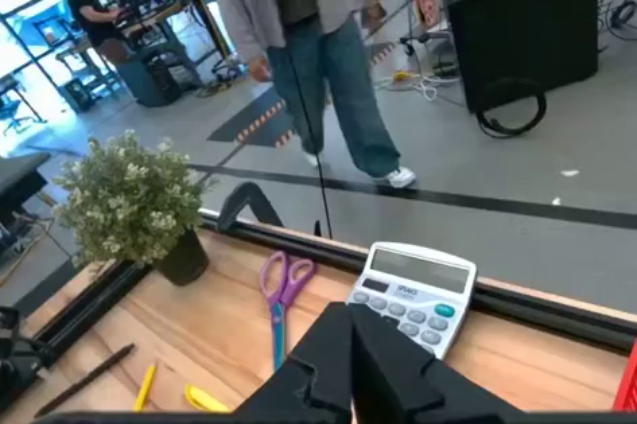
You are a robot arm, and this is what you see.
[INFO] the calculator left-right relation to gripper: right
